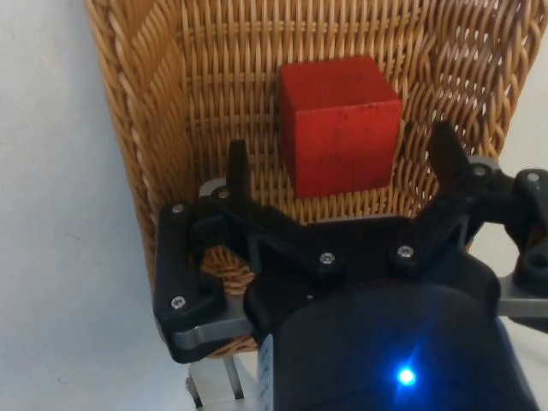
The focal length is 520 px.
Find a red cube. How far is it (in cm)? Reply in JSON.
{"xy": [339, 106], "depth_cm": 23.3}
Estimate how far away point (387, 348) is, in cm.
10.8
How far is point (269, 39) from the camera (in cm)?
26.4
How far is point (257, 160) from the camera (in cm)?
30.6
